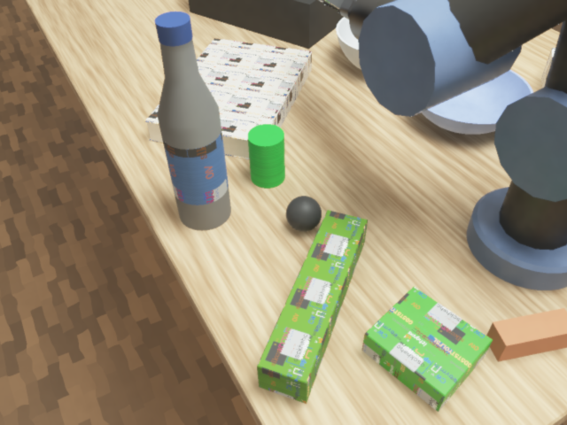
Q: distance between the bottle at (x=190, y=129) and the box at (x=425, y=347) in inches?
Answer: Approximately 11.2 in.
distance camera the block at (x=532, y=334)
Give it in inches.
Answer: Approximately 18.2 in.
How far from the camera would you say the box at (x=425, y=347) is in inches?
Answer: Approximately 17.8 in.
